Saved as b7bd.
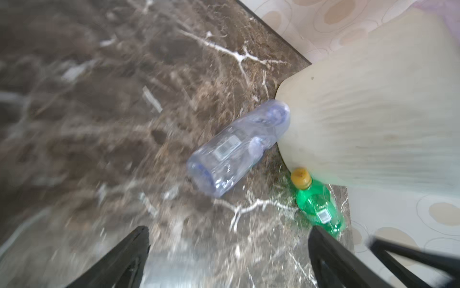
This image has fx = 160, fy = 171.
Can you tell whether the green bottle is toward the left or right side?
right

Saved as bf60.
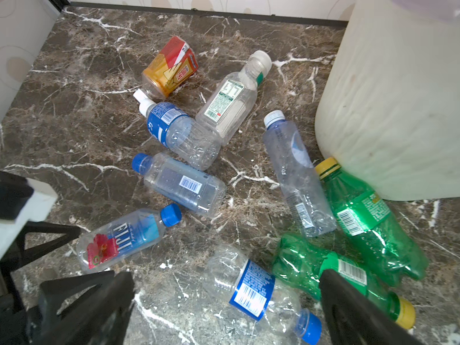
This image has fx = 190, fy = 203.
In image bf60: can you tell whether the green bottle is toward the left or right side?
right

